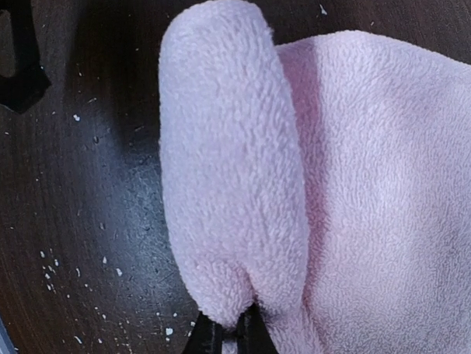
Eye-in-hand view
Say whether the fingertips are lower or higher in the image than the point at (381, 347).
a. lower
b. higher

b

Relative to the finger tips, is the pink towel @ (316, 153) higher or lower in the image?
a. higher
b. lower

a

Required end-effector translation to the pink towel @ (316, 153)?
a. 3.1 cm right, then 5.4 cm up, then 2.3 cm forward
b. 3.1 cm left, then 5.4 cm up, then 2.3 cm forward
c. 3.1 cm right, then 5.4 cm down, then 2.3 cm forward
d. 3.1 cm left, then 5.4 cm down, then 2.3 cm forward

a

